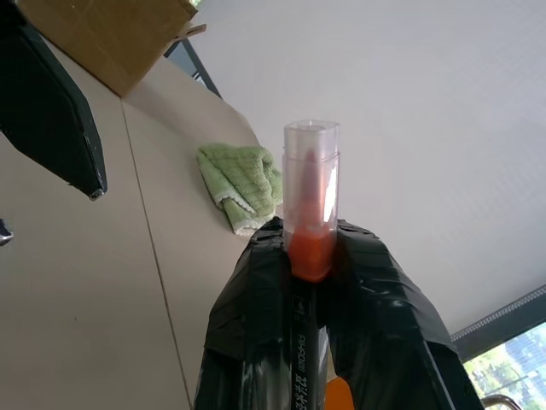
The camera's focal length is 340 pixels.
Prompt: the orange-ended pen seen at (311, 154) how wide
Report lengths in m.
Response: 0.011 meters.

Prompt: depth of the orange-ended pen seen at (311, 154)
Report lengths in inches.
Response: 2.7 inches.

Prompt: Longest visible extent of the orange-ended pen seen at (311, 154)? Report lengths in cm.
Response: 3.5 centimeters.

